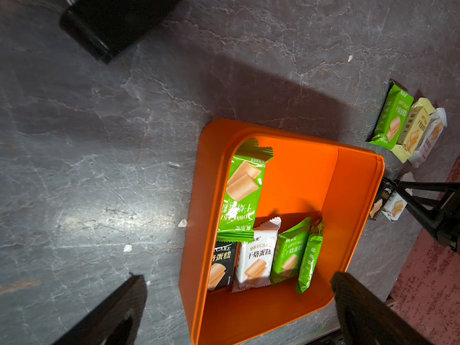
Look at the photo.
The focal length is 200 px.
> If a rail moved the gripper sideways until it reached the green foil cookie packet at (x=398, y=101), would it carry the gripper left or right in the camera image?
right
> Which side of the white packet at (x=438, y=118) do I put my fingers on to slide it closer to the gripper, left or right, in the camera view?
right
